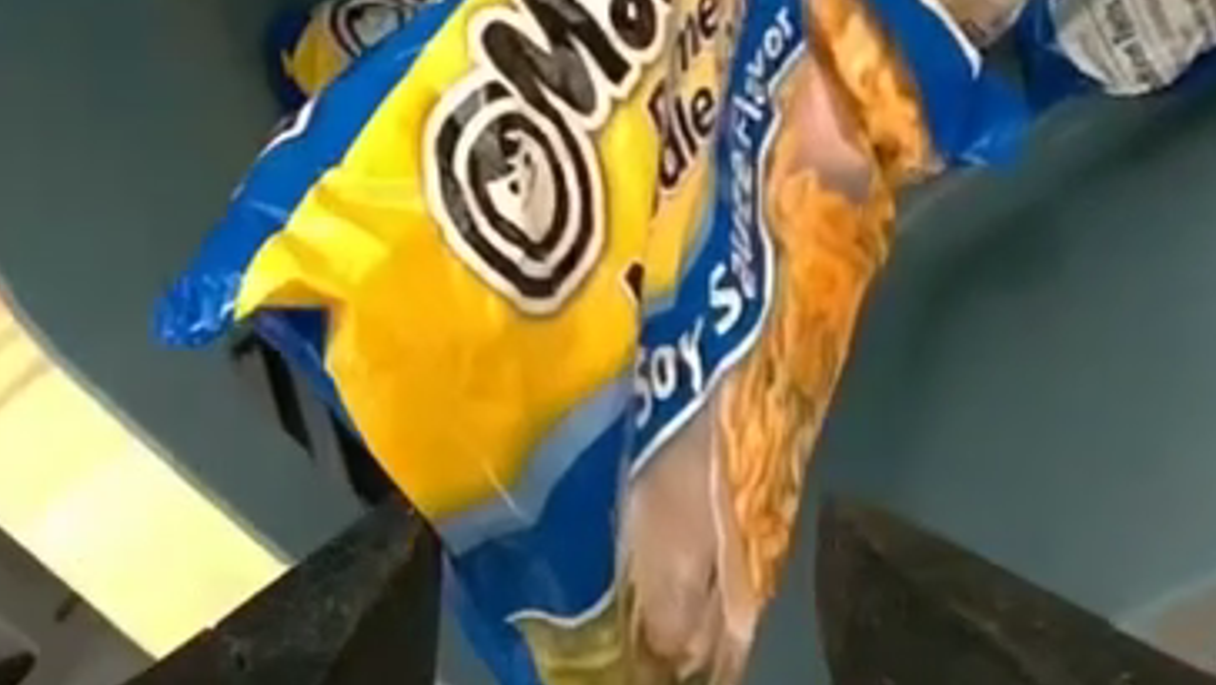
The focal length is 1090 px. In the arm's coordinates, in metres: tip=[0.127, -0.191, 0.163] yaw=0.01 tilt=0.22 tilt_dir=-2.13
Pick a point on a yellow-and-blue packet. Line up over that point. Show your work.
Yellow-and-blue packet: at (589, 268)
Spot straight below the gripper: (632, 513)
Gap right in the picture ~ -0.006 m
Gap up in the picture ~ 0.024 m
Picture right, in the arm's axes = (cos(yaw), sin(yaw)) = (cos(0.01), sin(0.01)) = (1.000, 0.010)
Picture up, in the arm's axes = (-sin(yaw), cos(yaw)) = (-0.010, 1.000)
Move = gap right * picture right + gap up * picture up = -0.006 * (1.000, 0.010) + 0.024 * (-0.010, 1.000) = (-0.006, 0.024) m
Goal = tip + move = (0.127, -0.191) + (-0.006, 0.024) = (0.121, -0.167) m
Distance to move = sqrt((-0.006)**2 + 0.024**2) = 0.025 m
Lined up before moving (within 0.02 m)? 0.025 >= 0.02, so no
